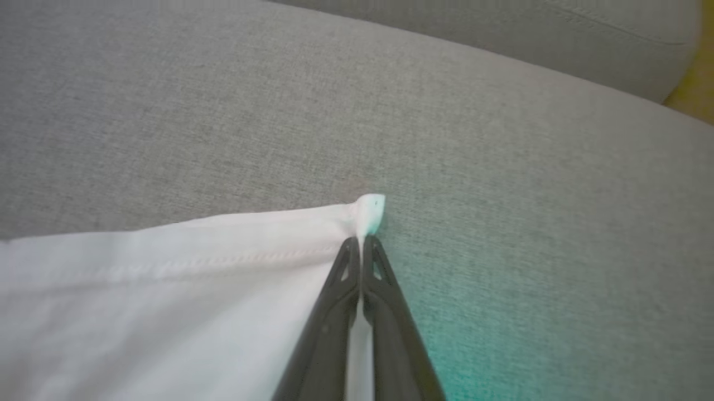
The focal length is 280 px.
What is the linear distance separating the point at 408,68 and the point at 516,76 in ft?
0.215

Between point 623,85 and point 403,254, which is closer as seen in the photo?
point 403,254

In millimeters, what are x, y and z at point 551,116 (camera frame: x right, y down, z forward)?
(102, -56, 141)

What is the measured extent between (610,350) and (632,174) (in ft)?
0.297

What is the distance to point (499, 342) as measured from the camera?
0.097 meters

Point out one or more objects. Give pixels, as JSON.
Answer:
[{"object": "white sleeve", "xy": [195, 267]}]

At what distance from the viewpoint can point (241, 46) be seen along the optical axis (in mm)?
134

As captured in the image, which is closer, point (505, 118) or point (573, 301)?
point (573, 301)

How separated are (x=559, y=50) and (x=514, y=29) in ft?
0.162

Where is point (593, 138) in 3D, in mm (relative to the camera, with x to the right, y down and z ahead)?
(123, -44, 139)

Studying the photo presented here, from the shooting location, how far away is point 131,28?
13.3cm

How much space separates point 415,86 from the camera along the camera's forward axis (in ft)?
0.448

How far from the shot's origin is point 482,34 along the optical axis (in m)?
0.246

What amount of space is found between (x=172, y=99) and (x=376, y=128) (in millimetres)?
89

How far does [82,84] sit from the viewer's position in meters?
0.115

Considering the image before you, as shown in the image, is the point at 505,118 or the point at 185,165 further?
the point at 505,118

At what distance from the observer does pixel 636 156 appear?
0.139m

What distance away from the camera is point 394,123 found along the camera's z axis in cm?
12.4
